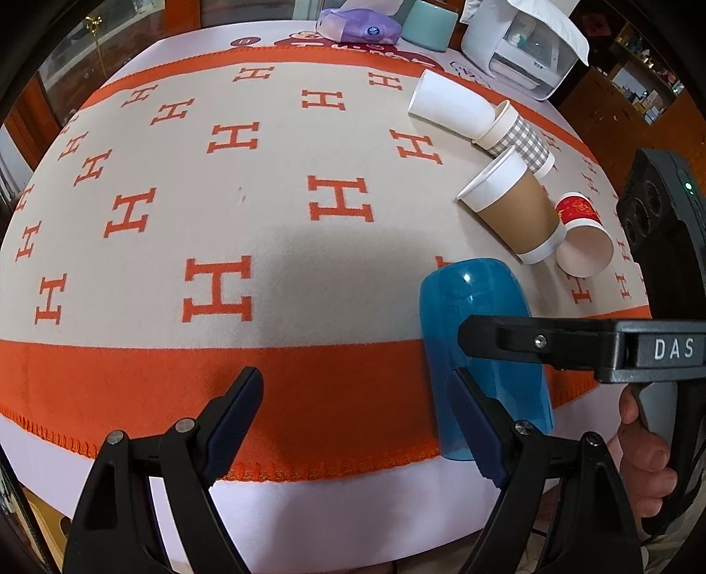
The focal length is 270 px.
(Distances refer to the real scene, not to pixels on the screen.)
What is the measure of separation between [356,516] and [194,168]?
10.89 inches

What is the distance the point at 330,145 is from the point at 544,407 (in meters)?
0.25

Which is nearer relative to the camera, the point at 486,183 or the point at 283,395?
the point at 283,395

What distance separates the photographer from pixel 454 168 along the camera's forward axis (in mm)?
233

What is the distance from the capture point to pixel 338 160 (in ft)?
0.67

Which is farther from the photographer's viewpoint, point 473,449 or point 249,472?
point 249,472

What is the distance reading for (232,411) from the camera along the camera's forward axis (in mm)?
82

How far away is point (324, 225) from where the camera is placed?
0.593ft

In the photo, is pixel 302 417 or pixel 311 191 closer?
pixel 302 417

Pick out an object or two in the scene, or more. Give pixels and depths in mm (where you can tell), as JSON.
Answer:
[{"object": "brown cup", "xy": [514, 208], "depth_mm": 166}, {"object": "red cup", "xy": [583, 234]}, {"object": "checked cup", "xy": [519, 137], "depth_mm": 207}, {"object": "white cup", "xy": [450, 104], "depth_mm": 215}, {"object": "blanket", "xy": [274, 221], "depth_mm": 174}]

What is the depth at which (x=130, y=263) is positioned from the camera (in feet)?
0.47

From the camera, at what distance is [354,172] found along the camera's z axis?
0.20 m

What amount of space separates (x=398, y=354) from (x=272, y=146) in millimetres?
192

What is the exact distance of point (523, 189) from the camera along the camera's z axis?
158 mm

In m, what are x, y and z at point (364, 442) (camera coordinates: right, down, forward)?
(0.007, 0.082, 0.141)

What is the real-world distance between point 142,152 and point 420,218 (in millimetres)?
267

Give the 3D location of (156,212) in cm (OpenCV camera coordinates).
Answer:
(-14.8, -6.6, 15.9)

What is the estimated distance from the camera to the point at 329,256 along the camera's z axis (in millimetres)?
174
